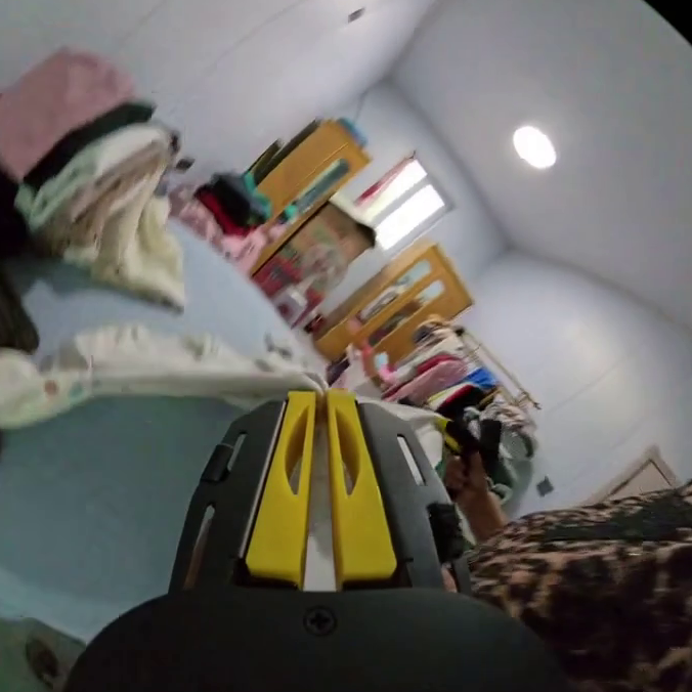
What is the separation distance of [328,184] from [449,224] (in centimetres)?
192.3

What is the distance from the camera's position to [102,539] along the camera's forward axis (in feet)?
0.80

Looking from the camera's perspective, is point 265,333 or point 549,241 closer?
point 265,333

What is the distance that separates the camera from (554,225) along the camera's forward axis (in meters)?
2.89

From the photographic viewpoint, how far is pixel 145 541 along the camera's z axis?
0.963 ft

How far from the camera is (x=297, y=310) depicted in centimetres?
315.8

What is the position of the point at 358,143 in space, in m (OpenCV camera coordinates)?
(0.194, -2.383, 3.003)

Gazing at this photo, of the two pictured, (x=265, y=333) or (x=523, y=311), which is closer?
(x=265, y=333)

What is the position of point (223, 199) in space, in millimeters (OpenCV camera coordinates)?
(-813, -1051, 1787)

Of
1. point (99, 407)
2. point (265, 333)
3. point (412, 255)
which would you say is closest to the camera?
point (99, 407)

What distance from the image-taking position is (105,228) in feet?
1.65

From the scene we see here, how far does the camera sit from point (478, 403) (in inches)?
90.47

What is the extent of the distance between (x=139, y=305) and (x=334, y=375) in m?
2.98

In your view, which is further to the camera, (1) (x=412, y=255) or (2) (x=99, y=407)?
(1) (x=412, y=255)

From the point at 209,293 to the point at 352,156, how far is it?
9.843 feet

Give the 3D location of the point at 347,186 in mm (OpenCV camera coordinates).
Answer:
(57, -2204, 3738)

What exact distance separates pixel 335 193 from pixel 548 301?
9.183 ft

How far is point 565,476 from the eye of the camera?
1733 millimetres

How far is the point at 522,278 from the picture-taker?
3.65 meters

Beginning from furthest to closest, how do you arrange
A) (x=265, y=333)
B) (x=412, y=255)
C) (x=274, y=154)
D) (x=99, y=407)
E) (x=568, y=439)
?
(x=412, y=255) → (x=274, y=154) → (x=568, y=439) → (x=265, y=333) → (x=99, y=407)

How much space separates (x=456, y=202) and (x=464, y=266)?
3.293 feet

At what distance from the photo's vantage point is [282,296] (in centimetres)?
310.7

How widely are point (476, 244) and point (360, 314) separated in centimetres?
218.8
